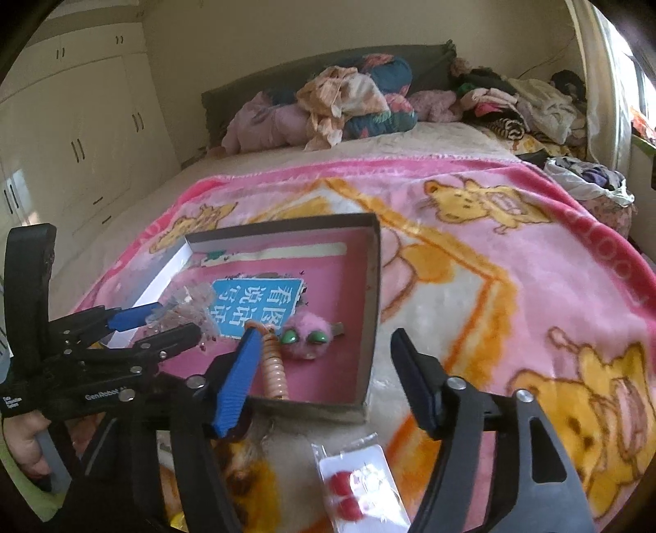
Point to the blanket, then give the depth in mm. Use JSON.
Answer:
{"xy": [513, 254], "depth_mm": 233}

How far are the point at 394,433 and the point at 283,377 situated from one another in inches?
3.48

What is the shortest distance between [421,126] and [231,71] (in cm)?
183.7

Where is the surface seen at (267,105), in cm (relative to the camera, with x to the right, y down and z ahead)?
(-42.9, -120.1, 152.2)

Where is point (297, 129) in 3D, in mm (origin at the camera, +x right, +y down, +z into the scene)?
(-132, -643, 1024)

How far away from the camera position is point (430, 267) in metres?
0.25

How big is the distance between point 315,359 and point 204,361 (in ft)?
0.35

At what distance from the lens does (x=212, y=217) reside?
0.49 metres

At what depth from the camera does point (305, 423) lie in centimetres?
14.8

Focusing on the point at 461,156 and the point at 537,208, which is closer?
the point at 537,208

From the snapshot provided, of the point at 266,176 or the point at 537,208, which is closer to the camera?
the point at 537,208

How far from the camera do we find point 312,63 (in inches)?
56.70

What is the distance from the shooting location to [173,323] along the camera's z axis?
18.5cm

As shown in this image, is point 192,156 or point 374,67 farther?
point 192,156

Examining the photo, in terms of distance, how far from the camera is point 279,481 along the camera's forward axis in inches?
4.55

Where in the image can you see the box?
(371, 287)

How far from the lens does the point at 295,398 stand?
6.59 inches

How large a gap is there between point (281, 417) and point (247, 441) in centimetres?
3.2

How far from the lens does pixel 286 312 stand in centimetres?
23.9
